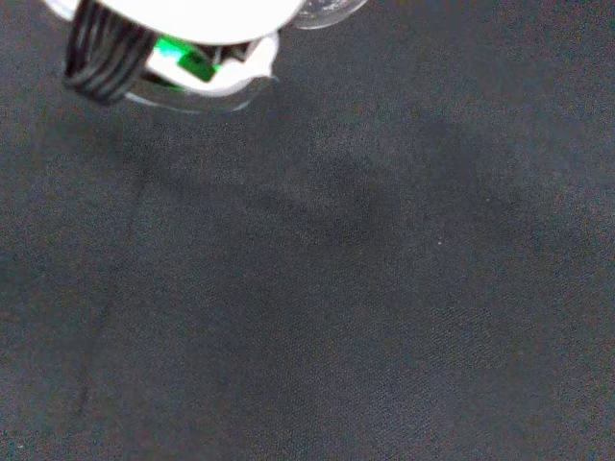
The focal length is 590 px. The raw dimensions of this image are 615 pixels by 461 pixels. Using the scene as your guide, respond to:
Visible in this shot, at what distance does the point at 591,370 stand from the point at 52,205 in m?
0.168

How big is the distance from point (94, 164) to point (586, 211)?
16.2 centimetres

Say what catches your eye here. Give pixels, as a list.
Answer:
- weighing funnel (327, 11)

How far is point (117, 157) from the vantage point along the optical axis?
0.176 metres

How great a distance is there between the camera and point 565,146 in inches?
8.40

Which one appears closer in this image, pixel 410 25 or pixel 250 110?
pixel 250 110

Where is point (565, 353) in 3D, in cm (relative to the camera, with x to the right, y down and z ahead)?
(7.9, 3.8, 18.3)

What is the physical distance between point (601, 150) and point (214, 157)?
0.459ft

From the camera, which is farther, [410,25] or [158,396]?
[410,25]

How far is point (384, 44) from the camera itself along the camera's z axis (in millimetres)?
213

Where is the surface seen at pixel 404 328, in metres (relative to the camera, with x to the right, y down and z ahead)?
(0.028, 0.029, 0.175)

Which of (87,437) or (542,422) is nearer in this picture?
(87,437)

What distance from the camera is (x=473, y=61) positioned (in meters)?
0.219

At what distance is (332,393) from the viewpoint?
0.163 m

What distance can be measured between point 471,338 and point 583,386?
3.8 centimetres

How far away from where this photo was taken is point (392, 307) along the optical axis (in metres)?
0.177

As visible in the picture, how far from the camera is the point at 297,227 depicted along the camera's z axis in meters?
0.180

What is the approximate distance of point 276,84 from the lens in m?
0.197
